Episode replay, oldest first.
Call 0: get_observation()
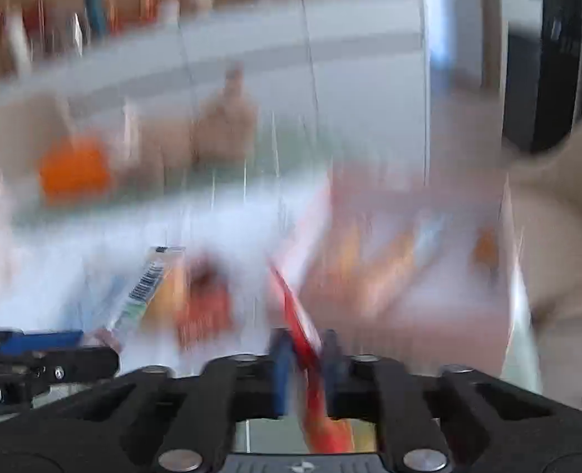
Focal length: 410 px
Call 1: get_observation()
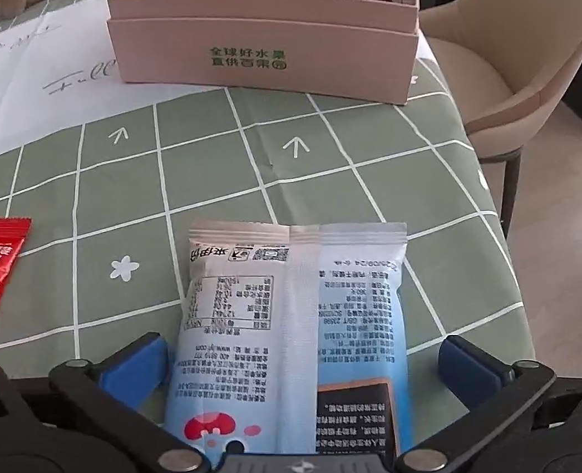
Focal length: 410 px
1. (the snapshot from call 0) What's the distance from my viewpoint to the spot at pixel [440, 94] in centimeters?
about 286.8 centimeters
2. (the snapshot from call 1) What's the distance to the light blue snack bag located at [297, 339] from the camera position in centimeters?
about 13.8 centimeters
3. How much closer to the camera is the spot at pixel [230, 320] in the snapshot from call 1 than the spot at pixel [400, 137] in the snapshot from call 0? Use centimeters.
134.7 centimeters
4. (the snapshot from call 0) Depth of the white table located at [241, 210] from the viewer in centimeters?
about 54.0 centimeters
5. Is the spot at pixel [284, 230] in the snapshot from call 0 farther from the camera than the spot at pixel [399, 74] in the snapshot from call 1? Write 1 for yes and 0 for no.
1
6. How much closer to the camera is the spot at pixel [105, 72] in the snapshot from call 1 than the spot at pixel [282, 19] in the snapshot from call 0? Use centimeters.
93.8 centimeters
